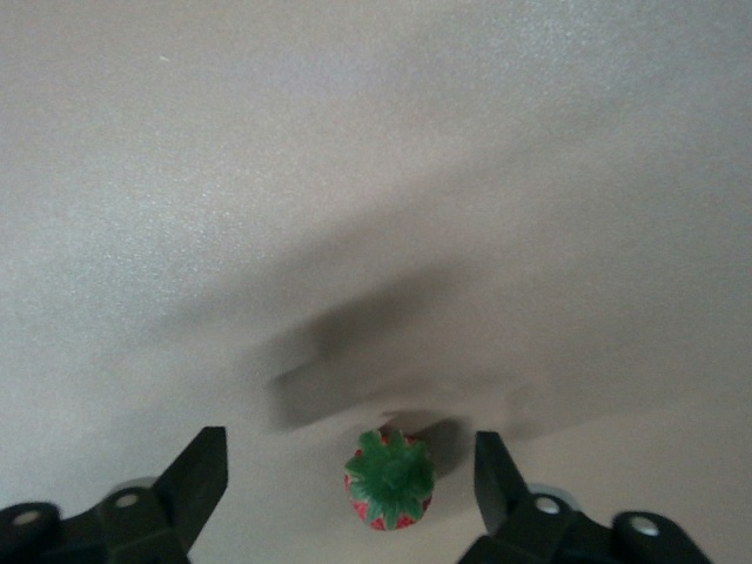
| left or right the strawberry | Right |
